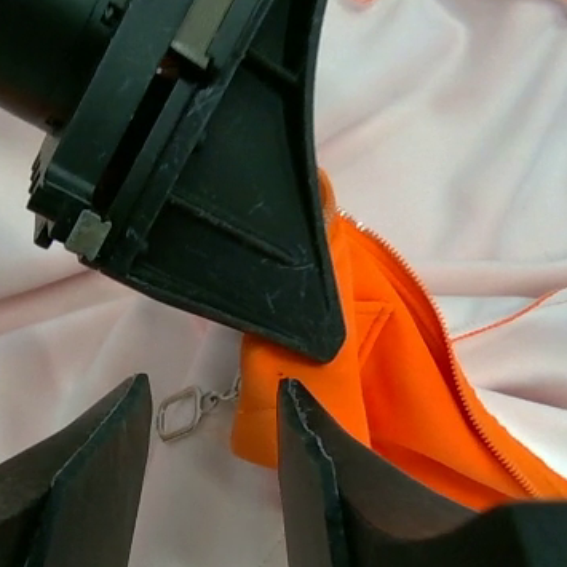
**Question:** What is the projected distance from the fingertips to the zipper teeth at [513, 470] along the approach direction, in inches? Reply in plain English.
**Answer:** Depth-wise, along the approach, the zipper teeth at [513, 470] lies in front of the fingers by 1.7 in.

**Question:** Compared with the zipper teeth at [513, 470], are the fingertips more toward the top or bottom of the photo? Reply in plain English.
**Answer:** The fingertips are nearer the top of the photo than the zipper teeth at [513, 470].

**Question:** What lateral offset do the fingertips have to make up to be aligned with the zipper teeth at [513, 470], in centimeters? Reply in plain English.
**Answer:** The lateral offset of the zipper teeth at [513, 470] from the gripper fingertips is 12.9 cm to the right.

